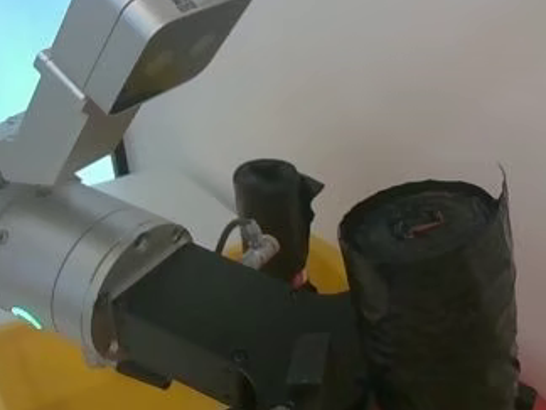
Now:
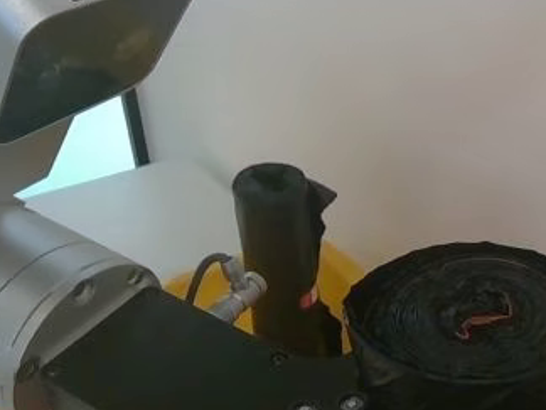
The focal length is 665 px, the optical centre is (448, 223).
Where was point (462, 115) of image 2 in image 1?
[432, 114]
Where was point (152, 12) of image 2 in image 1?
[219, 22]
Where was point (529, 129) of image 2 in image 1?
[491, 123]
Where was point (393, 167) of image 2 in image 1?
[371, 164]
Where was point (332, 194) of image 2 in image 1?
[320, 185]
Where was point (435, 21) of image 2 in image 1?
[407, 32]
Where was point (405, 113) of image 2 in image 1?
[381, 115]
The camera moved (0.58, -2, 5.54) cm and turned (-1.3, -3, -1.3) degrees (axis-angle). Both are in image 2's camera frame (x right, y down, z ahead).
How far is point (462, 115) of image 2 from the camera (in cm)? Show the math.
Match in image 1: (432, 114)
Lens distortion: small
Corrected for the turn = (432, 114) rotated by (1.3, 3, 1.3) degrees = (469, 98)
Parallax in y = 98 - 115 = -17 px
Pixels from centre = 98 - 223 = -125 px
Depth = (focal length · move down - pixels from centre · move ahead) / parallax = (665 · (-2) - (-125) · 5.54) / (-17) = (-1330 - (-692.5)) / (-17) = -637.5 / (-17) = 37.5 cm
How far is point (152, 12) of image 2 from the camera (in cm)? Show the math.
Match in image 1: (219, 22)
Lens distortion: small
Corrected for the turn = (219, 22) rotated by (1.3, 3, 1.3) degrees = (261, 4)
Parallax in x = 261 - 152 = 109 px
Pixels from centre = 261 - 448 = -187 px
Depth = (focal length · move right - pixels from centre · move ahead) / parallax = (665 · 0.58 - (-187) · 5.54) / 109 = (385.7 - (-1035.98)) / 109 = 1421.68 / 109 = 13.0 cm
